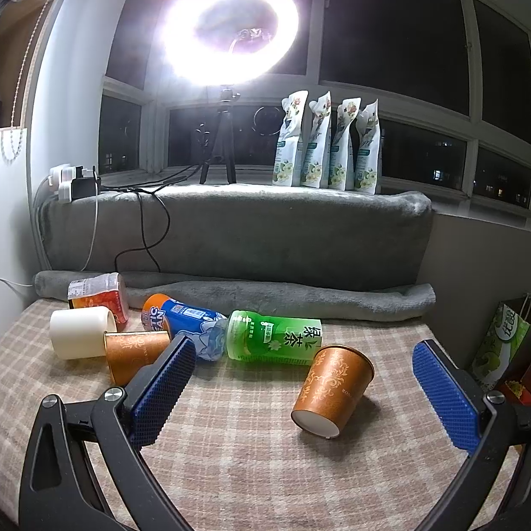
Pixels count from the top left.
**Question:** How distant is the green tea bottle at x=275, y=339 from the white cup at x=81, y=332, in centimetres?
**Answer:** 26.1 cm

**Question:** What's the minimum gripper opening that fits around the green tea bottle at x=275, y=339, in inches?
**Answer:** 2.2 in

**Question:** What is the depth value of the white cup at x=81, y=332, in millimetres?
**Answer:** 243 mm

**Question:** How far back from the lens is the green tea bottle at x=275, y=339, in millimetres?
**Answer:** 299 mm

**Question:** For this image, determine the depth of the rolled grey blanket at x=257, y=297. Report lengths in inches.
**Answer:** 16.0 in

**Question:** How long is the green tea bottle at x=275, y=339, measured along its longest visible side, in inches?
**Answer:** 4.5 in

